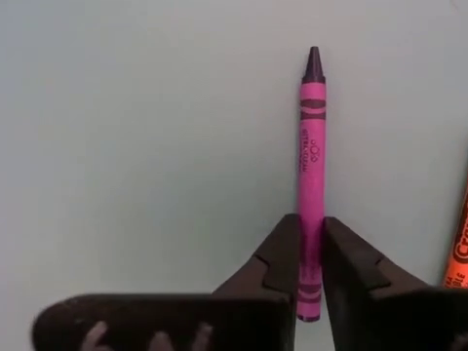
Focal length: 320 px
Prompt: With the camera turning rightward, would whatever is at the centre of the current view leave the shot later or earlier than the purple-pink crayon? Answer in JSON.
Response: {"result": "earlier"}

Prompt: If this photo were placed immediately to the left of another photo, would the purple-pink crayon be closer to the join than to this photo's outer edge? Answer in JSON.
Response: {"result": "yes"}

